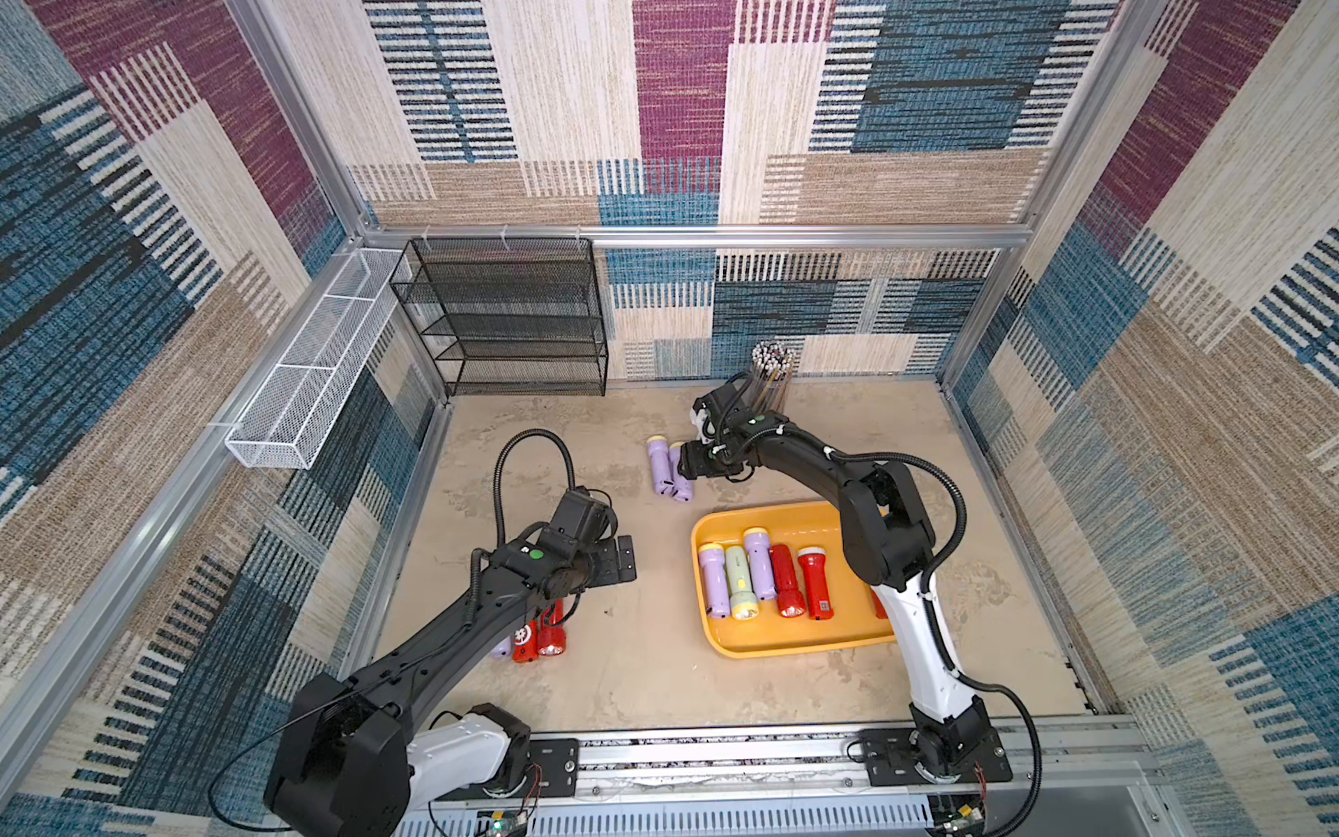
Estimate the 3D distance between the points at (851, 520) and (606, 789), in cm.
51.5
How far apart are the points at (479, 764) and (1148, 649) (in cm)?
90.9
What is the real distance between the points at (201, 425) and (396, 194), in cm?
49.1
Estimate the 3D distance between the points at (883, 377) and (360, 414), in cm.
111.5
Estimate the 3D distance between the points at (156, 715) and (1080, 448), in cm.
129.2
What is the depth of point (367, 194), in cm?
90.5
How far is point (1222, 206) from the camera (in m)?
0.627
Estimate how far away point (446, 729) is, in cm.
58.0
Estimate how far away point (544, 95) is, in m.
0.790
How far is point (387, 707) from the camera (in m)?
0.422
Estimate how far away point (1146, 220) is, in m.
0.731
